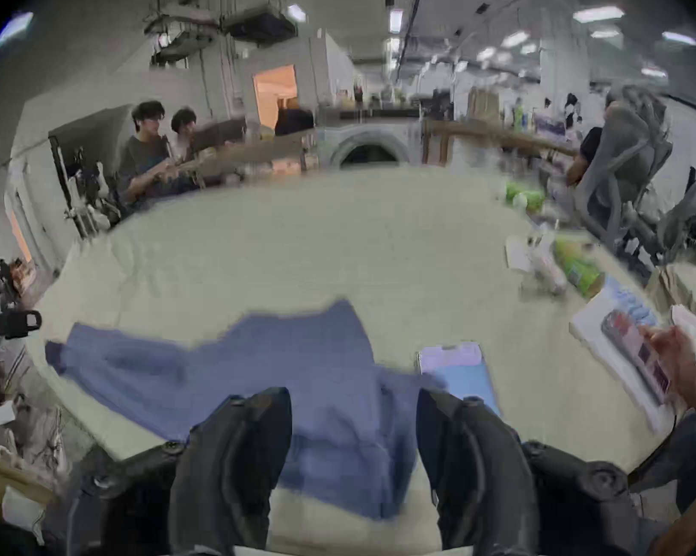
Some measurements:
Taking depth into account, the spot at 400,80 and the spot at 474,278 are 809.5 cm apart.
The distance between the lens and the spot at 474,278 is 32.7 cm.
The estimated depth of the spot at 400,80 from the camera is 564.4 cm.
